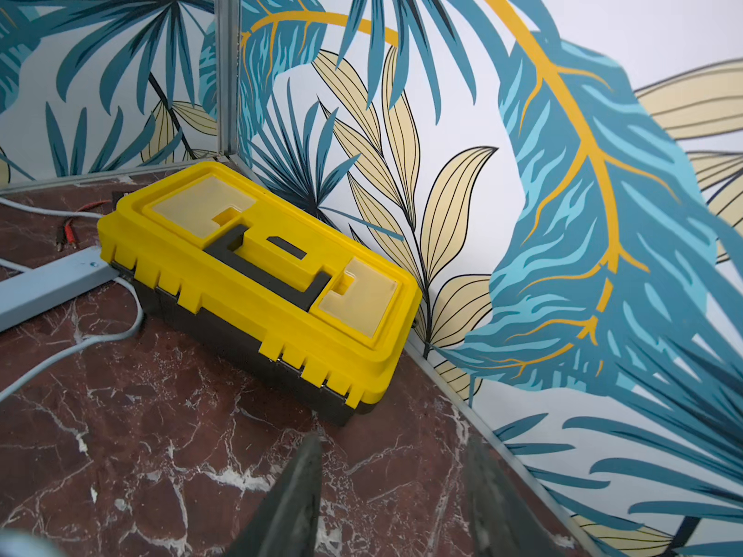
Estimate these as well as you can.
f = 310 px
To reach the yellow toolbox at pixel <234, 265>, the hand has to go left.
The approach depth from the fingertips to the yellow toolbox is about 9.6 inches.
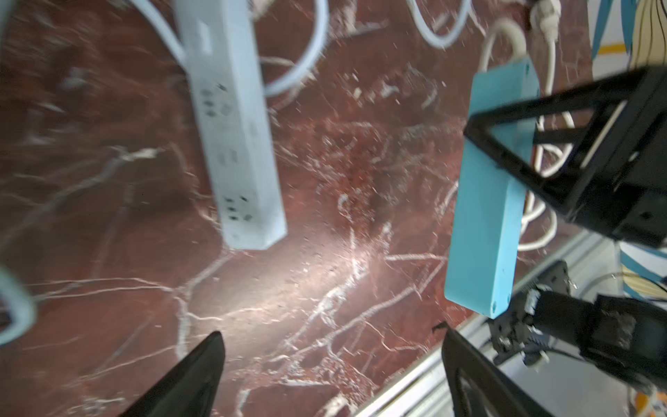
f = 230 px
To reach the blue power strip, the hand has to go right.
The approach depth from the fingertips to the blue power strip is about 3.0 inches.
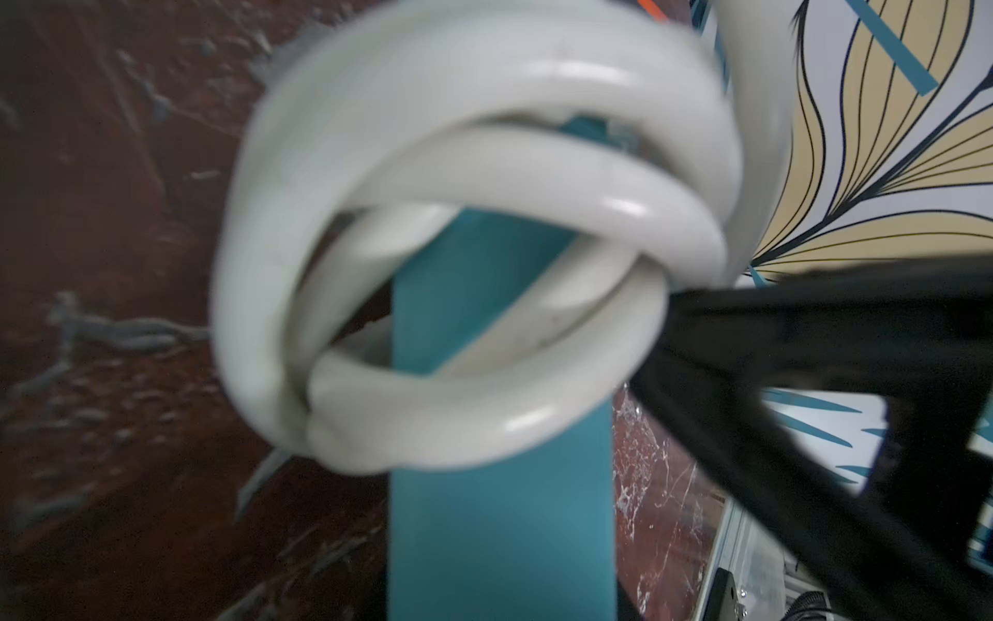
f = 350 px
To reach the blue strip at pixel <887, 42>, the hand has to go right.
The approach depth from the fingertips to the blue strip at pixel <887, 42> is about 10.6 inches.
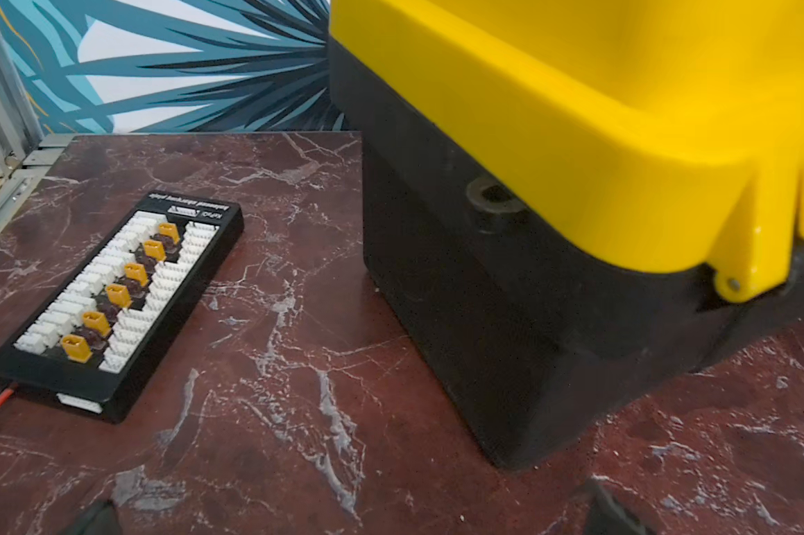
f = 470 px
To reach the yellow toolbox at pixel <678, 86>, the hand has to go right.
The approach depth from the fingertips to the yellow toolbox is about 1.3 inches.
